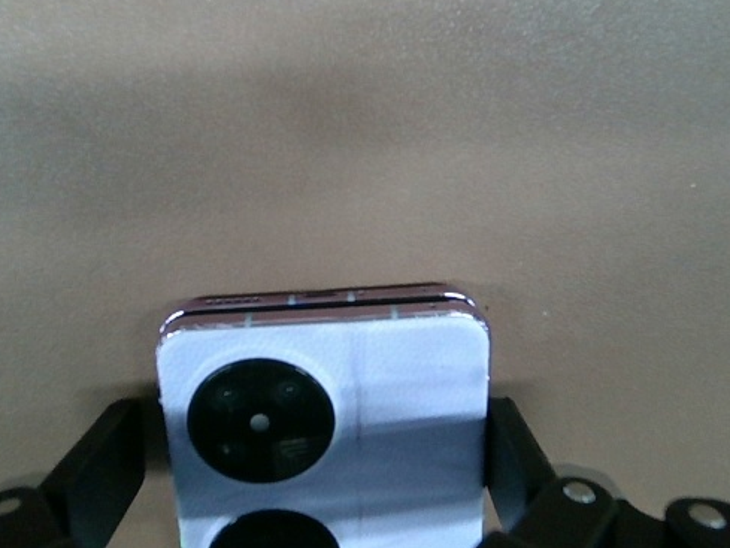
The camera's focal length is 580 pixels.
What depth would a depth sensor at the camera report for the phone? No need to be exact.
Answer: The phone sits about 12 centimetres away.
